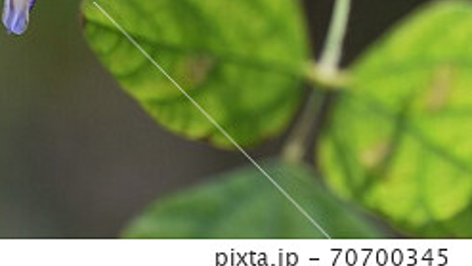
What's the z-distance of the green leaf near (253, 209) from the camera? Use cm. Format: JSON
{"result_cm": 29.7}
